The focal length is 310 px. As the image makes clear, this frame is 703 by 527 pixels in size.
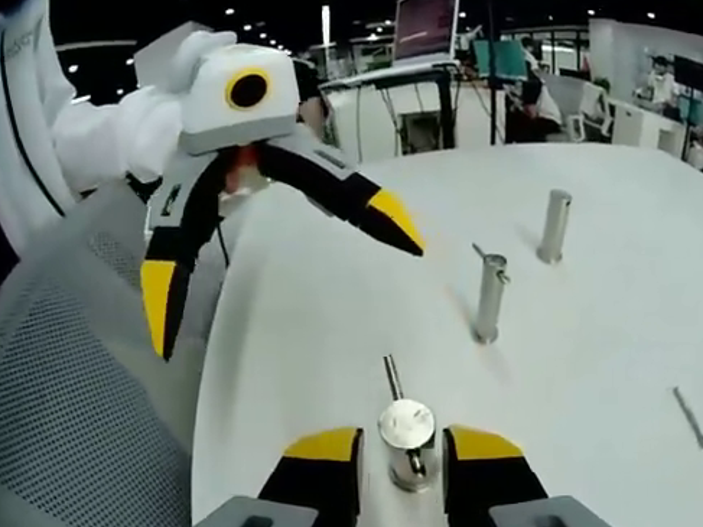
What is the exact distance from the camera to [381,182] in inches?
17.59

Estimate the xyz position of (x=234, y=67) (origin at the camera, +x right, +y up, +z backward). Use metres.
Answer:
(-0.068, 0.111, -0.137)

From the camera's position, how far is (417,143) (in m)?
2.37

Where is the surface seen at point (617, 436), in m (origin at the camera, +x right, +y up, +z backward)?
(0.145, -0.093, -0.101)

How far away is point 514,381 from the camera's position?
15.3 centimetres

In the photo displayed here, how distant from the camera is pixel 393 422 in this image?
3.57 inches

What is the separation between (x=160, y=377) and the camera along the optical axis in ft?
0.64

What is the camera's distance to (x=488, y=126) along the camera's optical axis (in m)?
1.76

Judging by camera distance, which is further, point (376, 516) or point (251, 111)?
point (251, 111)

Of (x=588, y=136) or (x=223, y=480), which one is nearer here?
(x=223, y=480)

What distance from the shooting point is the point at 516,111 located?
182.7 cm

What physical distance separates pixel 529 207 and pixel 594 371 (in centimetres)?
23.3

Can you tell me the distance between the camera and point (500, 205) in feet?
1.09

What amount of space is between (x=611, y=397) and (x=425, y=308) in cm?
14.8

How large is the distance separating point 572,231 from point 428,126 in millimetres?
2295

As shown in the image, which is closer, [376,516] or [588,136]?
[376,516]

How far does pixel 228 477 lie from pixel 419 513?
11.0cm

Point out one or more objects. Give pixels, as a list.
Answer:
- mesh chair (67,419)
- loose cotter pin (689,415)
